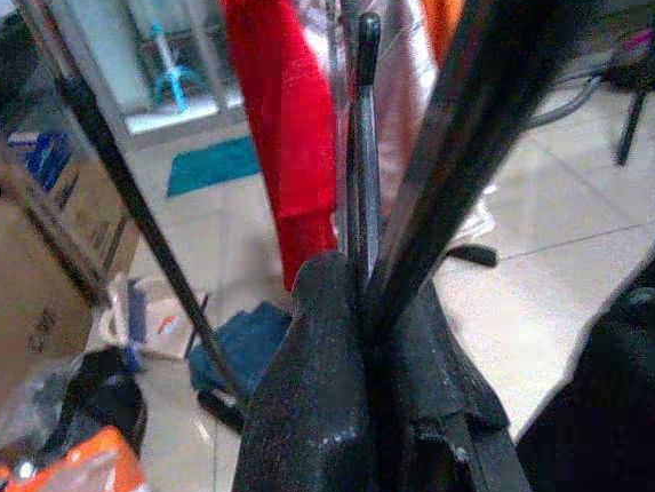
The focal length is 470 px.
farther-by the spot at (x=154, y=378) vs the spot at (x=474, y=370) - 103.3 centimetres
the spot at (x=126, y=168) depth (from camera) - 51.5 centimetres
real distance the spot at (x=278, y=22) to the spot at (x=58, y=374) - 86.6 centimetres
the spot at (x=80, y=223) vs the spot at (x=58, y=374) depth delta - 23.0 centimetres
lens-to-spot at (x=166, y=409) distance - 103.5 centimetres
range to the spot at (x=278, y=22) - 46.8 centimetres
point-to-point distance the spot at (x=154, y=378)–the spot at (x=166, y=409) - 9.7 centimetres
